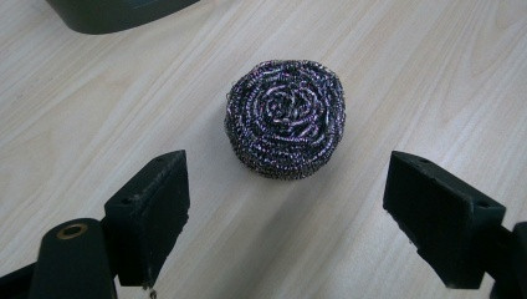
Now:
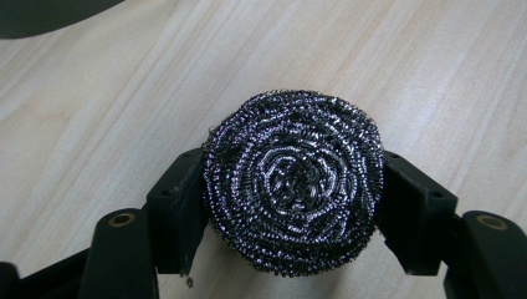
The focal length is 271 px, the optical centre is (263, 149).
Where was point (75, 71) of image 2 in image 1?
[135, 55]
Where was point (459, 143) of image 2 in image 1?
[406, 113]
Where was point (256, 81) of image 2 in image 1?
hidden
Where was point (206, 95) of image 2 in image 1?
[225, 74]
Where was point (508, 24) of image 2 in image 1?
[441, 36]
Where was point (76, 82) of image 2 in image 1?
[135, 62]
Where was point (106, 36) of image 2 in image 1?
[158, 34]
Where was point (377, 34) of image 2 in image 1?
[347, 39]
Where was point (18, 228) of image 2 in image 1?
[85, 155]
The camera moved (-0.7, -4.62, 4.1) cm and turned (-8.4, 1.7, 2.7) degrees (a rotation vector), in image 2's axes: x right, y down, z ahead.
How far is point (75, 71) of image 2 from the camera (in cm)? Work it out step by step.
Match in image 1: (135, 55)
Lens distortion: small
With the camera's turn undone = (135, 55) rotated by (8.4, -1.7, -2.7) degrees = (111, 13)
Shift in y = 13 - 71 = -58 px
Pixels from centre = 13 - 149 = -136 px
Depth = (focal length × move down - pixels from centre × move ahead) / shift = (271 × (-4.62) - (-136) × 4.1) / (-58) = (-1252.02 - (-557.6)) / (-58) = -694.42 / (-58) = 12.0 cm
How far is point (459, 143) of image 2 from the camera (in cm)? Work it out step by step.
Match in image 1: (406, 113)
Lens distortion: small
With the camera's turn undone = (406, 113) rotated by (8.4, -1.7, -2.7) degrees = (397, 66)
Shift in y = 66 - 143 = -77 px
Pixels from centre = 66 - 149 = -83 px
Depth = (focal length × move down - pixels from centre × move ahead) / shift = (271 × (-4.62) - (-83) × 4.1) / (-77) = (-1252.02 - (-340.3)) / (-77) = -911.72 / (-77) = 11.8 cm
